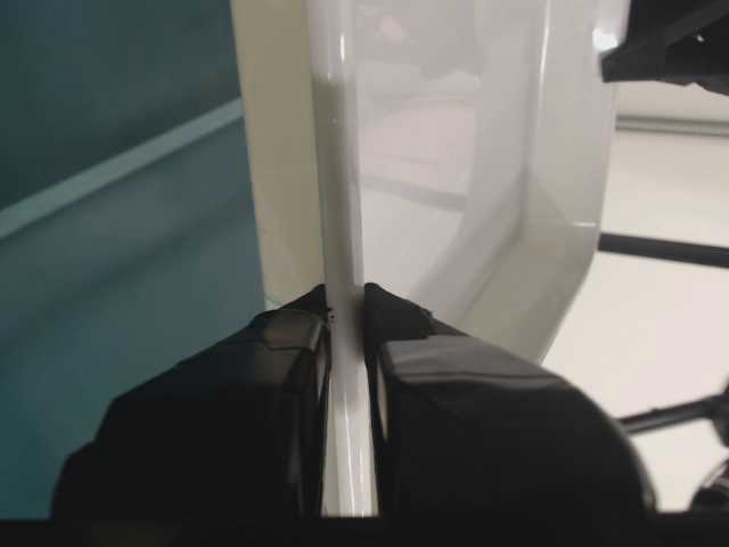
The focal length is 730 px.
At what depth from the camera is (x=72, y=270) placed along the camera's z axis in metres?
0.396

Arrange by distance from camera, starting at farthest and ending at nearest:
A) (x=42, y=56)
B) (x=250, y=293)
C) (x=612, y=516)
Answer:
(x=250, y=293) → (x=42, y=56) → (x=612, y=516)

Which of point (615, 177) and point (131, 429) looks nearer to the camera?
point (131, 429)

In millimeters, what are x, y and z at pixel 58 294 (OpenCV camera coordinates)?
(-158, 14, 390)

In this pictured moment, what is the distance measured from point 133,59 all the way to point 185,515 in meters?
0.390

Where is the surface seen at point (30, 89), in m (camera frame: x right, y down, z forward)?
(-0.161, -0.090, 0.362)

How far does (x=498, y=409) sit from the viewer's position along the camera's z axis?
0.088 m

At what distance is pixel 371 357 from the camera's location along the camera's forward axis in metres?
0.144

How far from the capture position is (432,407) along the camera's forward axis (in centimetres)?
9.2

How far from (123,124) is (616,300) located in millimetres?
1306

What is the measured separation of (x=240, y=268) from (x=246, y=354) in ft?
1.362

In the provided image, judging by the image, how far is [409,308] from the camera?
0.468ft

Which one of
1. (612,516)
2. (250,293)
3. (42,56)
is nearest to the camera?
(612,516)

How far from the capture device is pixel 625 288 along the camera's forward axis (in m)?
1.499

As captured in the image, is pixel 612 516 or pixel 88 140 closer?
pixel 612 516

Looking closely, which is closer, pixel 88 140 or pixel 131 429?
pixel 131 429

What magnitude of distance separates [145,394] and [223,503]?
0.023m

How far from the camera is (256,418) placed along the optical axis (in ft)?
0.285

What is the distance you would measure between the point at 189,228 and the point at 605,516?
42.5 cm

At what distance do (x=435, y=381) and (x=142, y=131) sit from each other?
1.211ft

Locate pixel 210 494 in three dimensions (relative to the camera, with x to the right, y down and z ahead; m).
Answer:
(-0.014, 0.023, 0.073)

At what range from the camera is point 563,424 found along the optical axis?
0.080 metres

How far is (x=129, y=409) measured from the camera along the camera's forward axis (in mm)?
88
